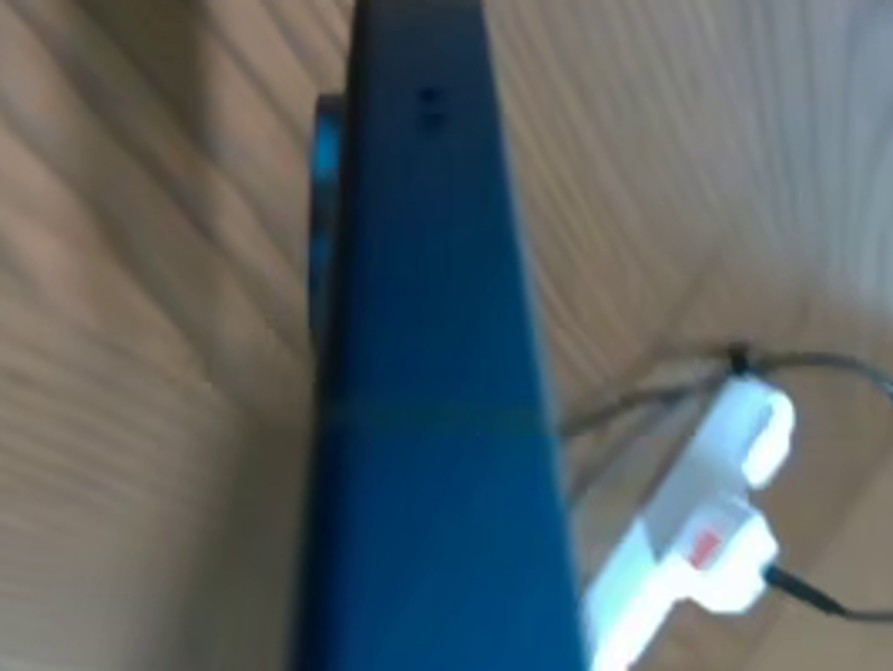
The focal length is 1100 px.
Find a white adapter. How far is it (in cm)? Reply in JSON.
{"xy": [696, 548], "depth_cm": 49.5}
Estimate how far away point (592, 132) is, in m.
0.34
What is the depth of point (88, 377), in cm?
23.6
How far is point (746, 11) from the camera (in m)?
0.37
